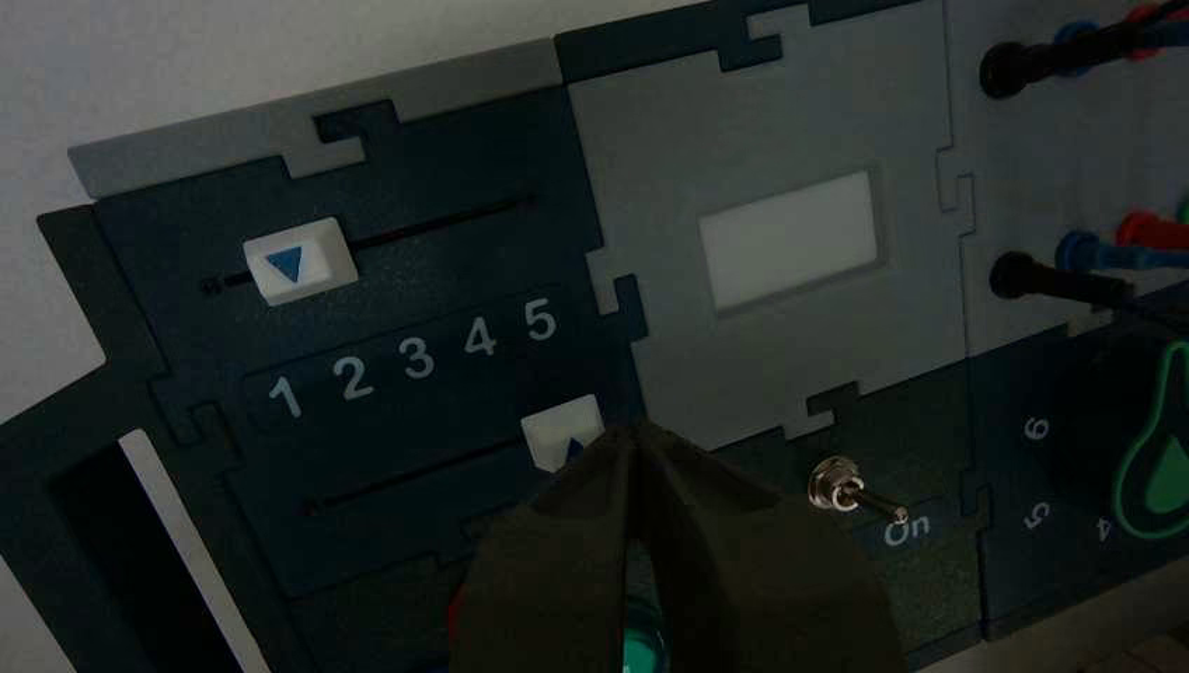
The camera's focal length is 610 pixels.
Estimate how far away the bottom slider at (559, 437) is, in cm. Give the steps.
Physical span ≈ 1.9 cm
Edges: (529, 449), (604, 420)
Span in the image = √((604 − 529)² + (449 − 420)²) = 80 px
Depth = focal length × physical span / span in the image = 610 × 1.9 / 80 = 14.5 cm
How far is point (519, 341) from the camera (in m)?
0.15
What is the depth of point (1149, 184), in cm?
17.9
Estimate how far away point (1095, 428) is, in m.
0.18
